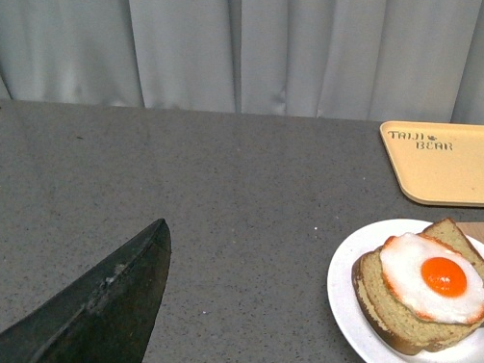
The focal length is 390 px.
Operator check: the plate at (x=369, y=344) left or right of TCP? right
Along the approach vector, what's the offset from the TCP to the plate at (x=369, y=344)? 0.129 m
